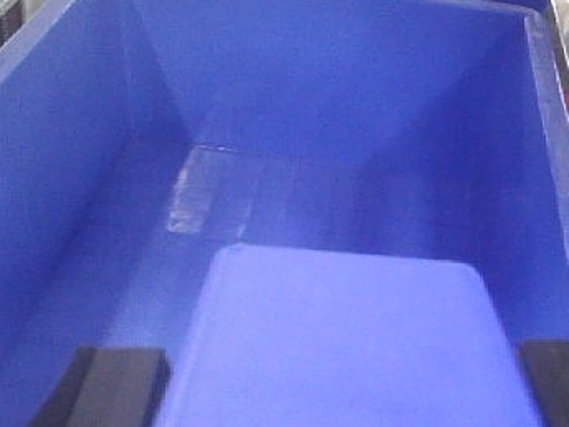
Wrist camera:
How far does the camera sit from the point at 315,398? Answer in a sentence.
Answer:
The point at 315,398 sits 8.7 centimeters from the camera.
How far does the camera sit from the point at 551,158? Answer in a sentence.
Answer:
The point at 551,158 sits 46.4 centimeters from the camera.
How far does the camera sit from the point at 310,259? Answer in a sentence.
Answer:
The point at 310,259 sits 11.2 centimeters from the camera.
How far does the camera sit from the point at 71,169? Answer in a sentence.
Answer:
The point at 71,169 sits 61.3 centimeters from the camera.
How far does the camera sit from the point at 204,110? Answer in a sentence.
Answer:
The point at 204,110 sits 71.0 centimeters from the camera.
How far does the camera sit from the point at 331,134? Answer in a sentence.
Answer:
The point at 331,134 sits 70.2 centimeters from the camera.
